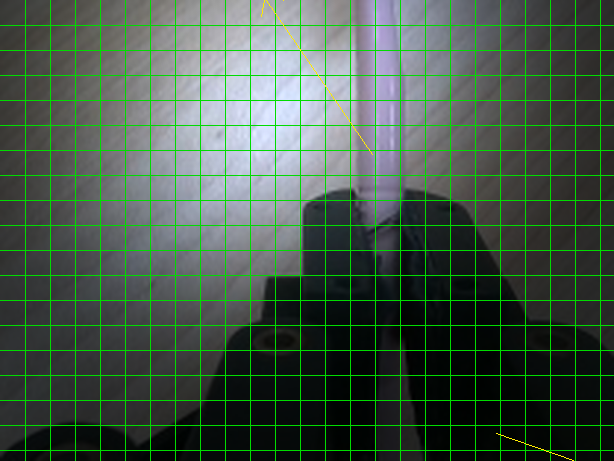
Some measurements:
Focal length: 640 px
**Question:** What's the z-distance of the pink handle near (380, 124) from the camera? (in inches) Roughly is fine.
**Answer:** 4 inches

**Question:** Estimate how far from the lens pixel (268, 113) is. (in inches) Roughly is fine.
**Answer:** 6 inches

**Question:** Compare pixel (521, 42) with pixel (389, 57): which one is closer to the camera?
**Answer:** Pixel (389, 57)

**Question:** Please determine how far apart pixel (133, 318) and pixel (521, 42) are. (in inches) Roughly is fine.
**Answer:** 5 inches

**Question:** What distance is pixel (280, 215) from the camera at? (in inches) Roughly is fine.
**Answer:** 6 inches

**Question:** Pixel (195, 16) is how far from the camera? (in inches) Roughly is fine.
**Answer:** 6 inches

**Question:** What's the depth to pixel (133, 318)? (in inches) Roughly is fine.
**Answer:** 6 inches

